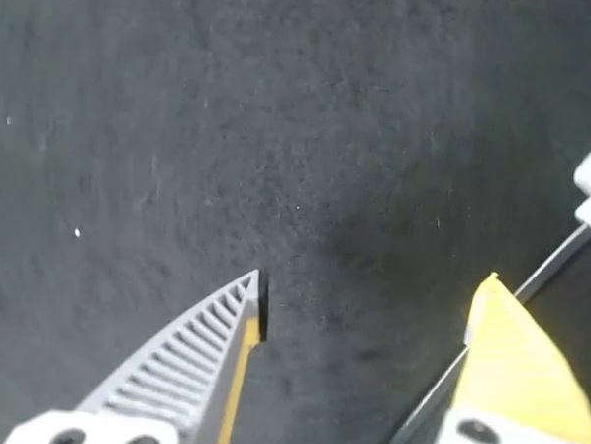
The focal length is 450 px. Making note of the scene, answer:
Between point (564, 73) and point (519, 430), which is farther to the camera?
point (564, 73)

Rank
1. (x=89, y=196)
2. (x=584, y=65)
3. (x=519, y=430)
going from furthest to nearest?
(x=89, y=196)
(x=584, y=65)
(x=519, y=430)

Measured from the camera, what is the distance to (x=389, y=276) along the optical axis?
15.0 centimetres

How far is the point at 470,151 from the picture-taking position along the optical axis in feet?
0.47

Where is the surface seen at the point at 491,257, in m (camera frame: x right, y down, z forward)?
(0.062, 0.011, 0.145)

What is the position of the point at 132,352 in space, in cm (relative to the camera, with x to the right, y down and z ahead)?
(-5.9, 4.7, 16.3)

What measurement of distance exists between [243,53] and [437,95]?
0.07 metres

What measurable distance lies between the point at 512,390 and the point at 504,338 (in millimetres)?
16

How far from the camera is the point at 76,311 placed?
16.5 cm

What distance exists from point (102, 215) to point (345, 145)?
9.0cm

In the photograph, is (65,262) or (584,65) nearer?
(584,65)

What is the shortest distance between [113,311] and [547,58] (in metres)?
0.17

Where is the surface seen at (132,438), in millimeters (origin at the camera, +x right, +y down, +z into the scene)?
(-26, 34, 71)

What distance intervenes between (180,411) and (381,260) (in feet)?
0.29

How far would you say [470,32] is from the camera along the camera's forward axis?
0.14 metres

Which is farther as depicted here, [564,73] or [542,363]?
[564,73]

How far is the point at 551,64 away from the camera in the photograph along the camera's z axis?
0.459 ft

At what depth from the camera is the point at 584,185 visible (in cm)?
13.7

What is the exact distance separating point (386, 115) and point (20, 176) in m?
0.13

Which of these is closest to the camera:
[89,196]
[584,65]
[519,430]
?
[519,430]

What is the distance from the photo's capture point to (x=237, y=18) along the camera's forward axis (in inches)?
6.01

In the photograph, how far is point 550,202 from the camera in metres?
0.14

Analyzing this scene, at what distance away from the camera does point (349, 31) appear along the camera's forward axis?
0.15 meters
